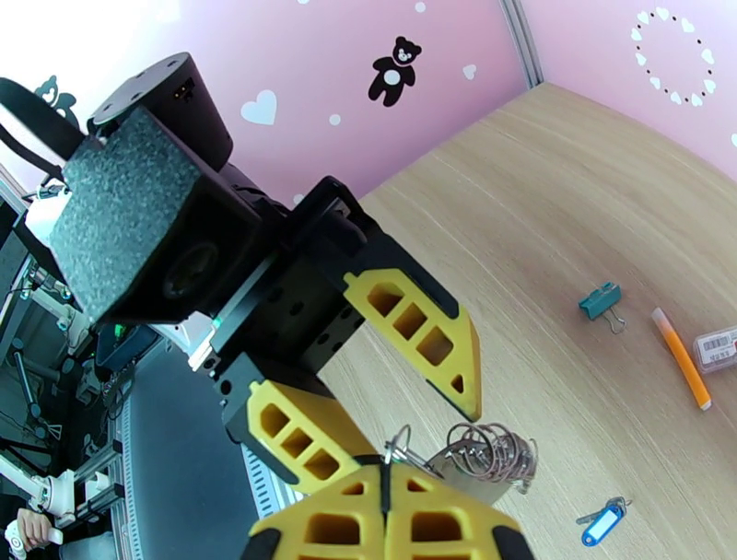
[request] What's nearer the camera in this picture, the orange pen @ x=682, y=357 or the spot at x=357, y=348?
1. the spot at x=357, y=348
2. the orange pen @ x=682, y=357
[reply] 2. the orange pen @ x=682, y=357
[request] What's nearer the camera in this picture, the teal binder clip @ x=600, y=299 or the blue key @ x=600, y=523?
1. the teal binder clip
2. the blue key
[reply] 2. the blue key
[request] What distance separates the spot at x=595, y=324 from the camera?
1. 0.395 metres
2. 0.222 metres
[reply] 1. 0.395 metres
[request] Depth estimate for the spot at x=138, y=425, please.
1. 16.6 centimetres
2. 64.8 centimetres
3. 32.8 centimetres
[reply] 2. 64.8 centimetres
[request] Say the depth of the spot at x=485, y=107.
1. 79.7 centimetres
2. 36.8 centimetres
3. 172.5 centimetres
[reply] 1. 79.7 centimetres
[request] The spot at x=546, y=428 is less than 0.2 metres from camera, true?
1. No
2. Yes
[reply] 1. No
